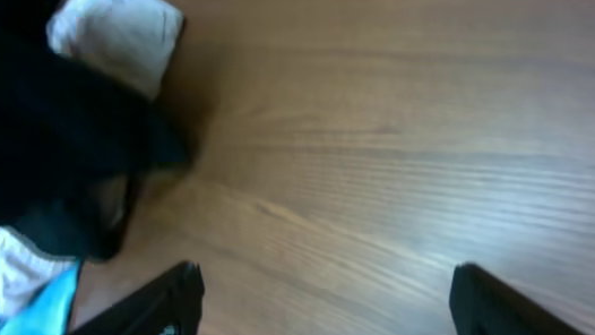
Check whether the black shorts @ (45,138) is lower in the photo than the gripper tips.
No.
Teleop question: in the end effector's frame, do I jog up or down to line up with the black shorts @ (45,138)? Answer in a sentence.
It's down in the gripper's frame.
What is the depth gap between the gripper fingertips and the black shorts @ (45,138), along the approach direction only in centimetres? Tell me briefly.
About 28.4 cm.
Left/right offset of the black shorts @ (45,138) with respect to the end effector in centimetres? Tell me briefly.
30.3 cm to the left or so.
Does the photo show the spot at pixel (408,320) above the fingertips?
No.
